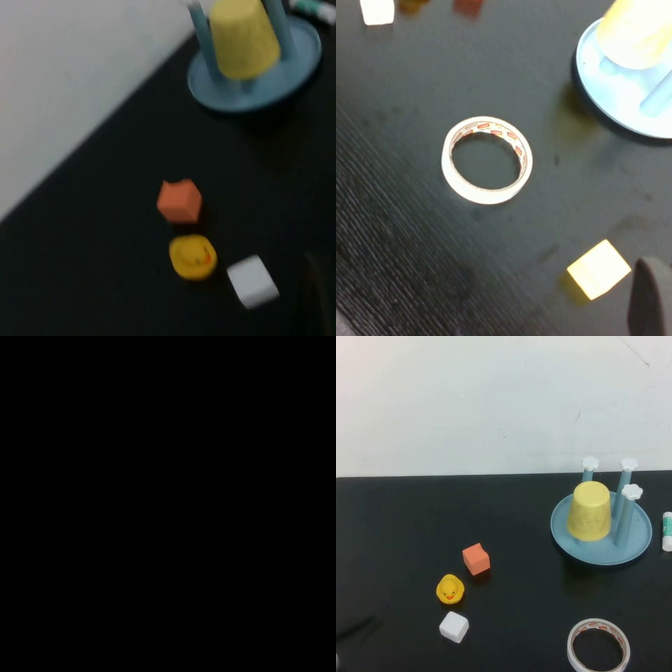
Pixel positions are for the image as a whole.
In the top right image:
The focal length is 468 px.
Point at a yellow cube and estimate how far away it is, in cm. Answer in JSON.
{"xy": [598, 269], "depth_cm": 42.3}
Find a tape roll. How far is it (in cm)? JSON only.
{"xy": [487, 159], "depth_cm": 49.6}
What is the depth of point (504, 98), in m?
0.536
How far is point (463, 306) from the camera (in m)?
0.416
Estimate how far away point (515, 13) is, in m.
0.601
